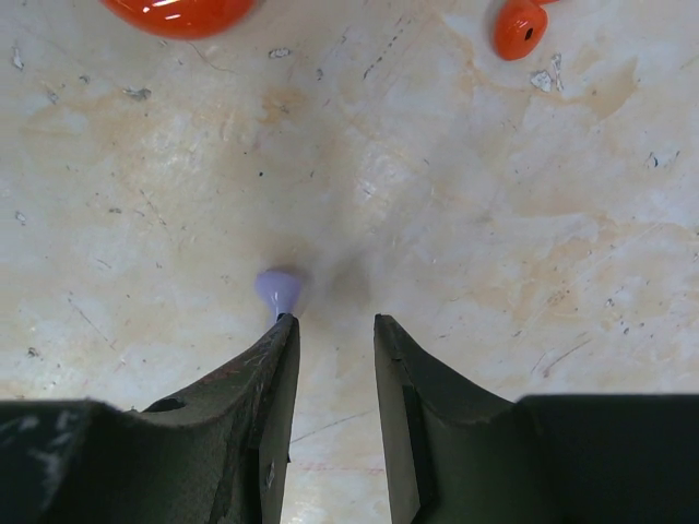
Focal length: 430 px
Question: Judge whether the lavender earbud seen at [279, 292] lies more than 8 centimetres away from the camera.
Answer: Yes

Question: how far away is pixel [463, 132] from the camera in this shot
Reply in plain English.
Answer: Maybe 14.4 centimetres.

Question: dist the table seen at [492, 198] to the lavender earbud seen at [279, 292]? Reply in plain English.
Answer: About 8.5 centimetres.

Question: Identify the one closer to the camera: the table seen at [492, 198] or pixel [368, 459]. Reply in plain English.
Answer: Looks like the table seen at [492, 198].

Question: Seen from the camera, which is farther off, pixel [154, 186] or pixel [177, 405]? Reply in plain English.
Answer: It would be pixel [154, 186].

